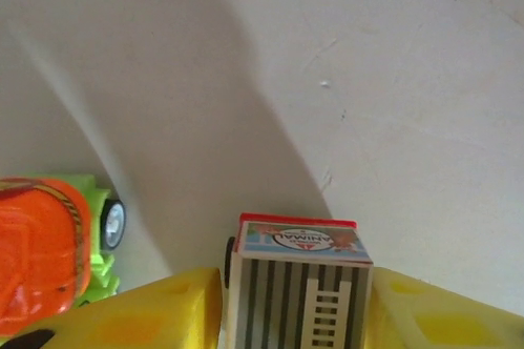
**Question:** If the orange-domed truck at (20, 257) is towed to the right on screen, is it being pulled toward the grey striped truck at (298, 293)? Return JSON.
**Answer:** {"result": "yes"}

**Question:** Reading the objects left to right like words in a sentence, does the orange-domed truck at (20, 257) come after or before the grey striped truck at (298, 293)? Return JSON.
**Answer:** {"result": "before"}

